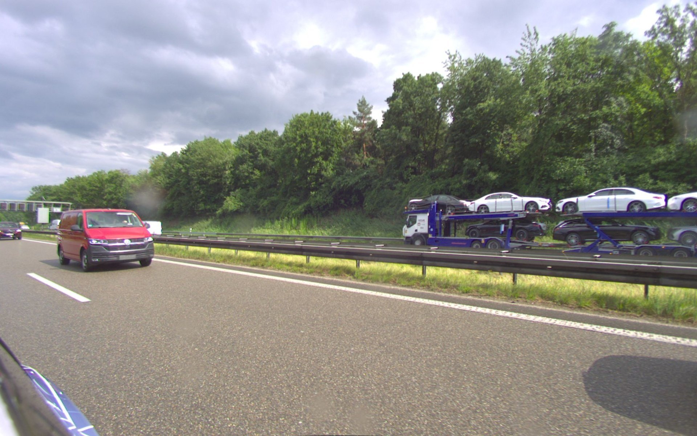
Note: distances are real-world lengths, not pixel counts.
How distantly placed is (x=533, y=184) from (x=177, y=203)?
64660mm

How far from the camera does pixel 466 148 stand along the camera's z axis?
40.5 metres

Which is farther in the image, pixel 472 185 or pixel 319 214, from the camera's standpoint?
pixel 319 214

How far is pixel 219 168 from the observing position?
6557 centimetres

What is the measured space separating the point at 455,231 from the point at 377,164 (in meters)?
31.7

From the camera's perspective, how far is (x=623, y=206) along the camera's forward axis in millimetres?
18975

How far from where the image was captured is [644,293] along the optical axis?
6423mm

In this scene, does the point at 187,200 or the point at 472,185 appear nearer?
the point at 472,185

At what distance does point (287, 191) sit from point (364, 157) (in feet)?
43.0

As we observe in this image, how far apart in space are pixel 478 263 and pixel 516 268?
71cm

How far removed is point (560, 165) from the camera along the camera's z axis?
1196 inches

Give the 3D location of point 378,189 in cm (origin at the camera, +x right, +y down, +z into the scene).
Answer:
(428, -314, 4356)

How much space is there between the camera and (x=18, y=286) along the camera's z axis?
27.8ft

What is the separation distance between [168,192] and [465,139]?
6514 cm

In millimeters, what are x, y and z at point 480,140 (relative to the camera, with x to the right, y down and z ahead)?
(12882, -6938, 33938)

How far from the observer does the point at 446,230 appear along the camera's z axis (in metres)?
25.3

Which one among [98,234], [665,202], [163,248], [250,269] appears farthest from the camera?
[665,202]

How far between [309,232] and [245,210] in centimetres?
1956

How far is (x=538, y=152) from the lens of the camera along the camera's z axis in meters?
30.6

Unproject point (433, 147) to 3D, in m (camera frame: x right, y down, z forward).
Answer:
(11.11, -8.26, 44.44)

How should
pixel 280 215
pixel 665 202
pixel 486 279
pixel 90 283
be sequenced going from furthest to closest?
pixel 280 215 → pixel 665 202 → pixel 90 283 → pixel 486 279

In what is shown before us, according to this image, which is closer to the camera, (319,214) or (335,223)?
(335,223)

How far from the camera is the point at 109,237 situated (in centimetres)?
1212
